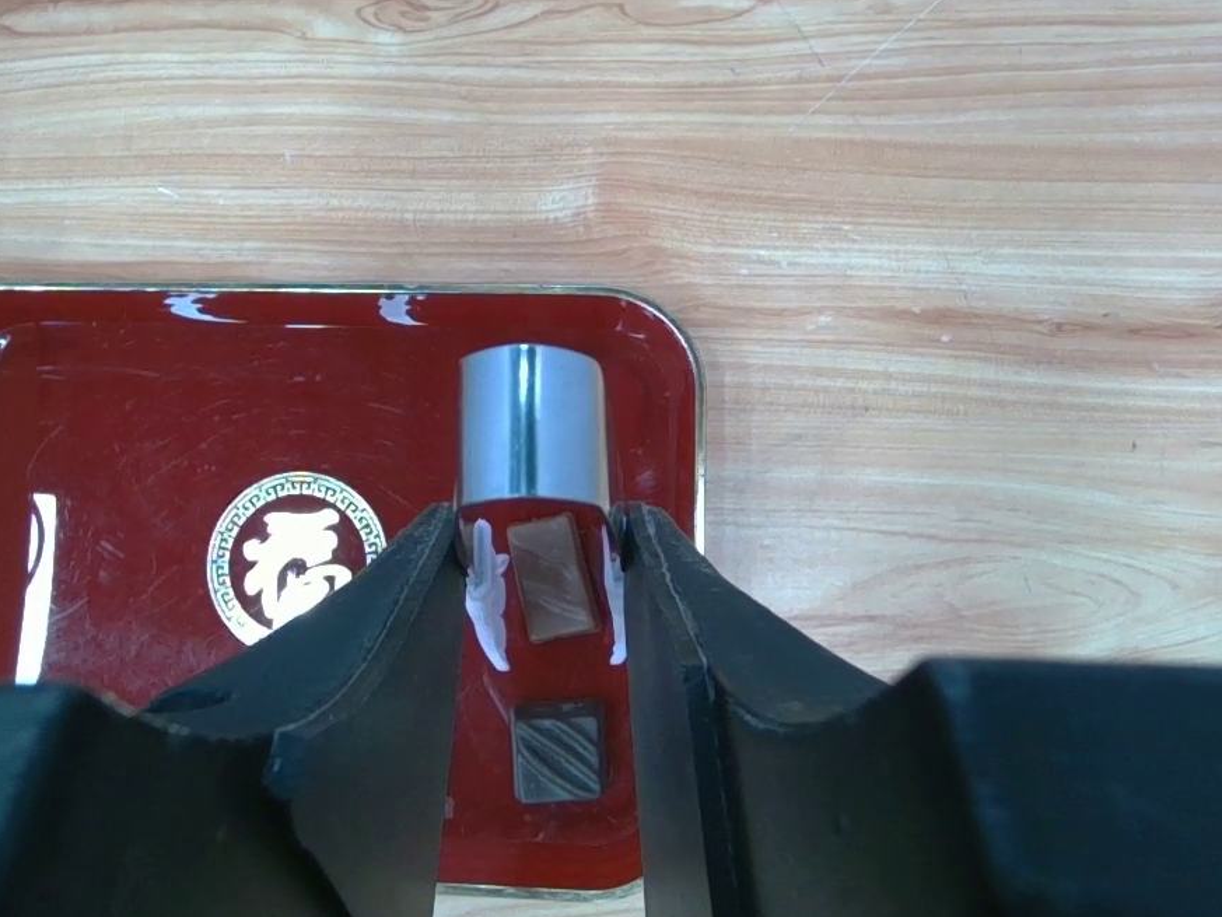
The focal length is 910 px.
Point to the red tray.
[79, 409]

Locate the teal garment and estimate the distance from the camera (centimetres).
This photo doesn't show any teal garment.

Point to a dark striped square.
[557, 752]

